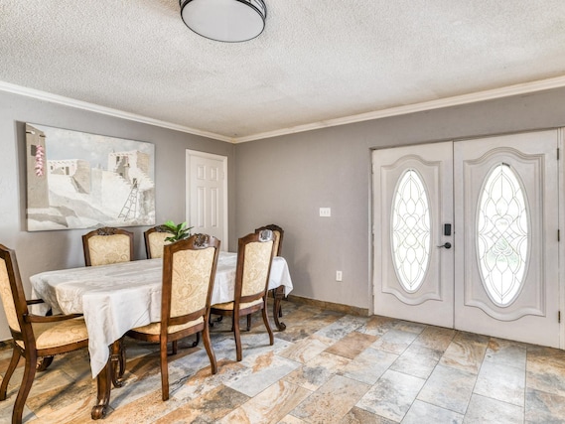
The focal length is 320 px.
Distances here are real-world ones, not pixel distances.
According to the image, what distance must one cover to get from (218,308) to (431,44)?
259 centimetres

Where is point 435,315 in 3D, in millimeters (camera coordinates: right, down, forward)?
(1624, 1096, 3340)

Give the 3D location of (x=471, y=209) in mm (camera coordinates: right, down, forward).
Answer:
(1872, -29, 3106)

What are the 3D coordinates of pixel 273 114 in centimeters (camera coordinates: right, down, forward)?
(-10, -113, 374)

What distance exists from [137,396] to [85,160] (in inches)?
94.1

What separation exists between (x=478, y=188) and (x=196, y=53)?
9.12 feet

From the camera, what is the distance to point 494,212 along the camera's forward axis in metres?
3.00

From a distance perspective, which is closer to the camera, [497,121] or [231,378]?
[231,378]

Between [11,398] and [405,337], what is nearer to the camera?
[11,398]

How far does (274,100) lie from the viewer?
3.26 metres

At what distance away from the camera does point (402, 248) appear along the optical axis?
3.55 m

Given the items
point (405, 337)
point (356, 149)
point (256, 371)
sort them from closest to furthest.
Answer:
point (256, 371) → point (405, 337) → point (356, 149)

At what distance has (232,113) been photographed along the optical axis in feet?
12.2

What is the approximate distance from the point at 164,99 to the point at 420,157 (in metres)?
2.72

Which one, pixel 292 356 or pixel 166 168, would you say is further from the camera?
pixel 166 168

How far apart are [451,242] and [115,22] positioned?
333 centimetres

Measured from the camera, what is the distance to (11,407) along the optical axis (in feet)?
6.90

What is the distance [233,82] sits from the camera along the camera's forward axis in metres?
2.82

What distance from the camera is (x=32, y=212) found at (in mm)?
3066

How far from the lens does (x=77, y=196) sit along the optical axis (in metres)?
3.34

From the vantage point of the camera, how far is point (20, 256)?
3.05 meters

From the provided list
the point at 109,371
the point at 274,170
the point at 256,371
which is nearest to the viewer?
the point at 109,371

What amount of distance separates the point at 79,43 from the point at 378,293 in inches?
141
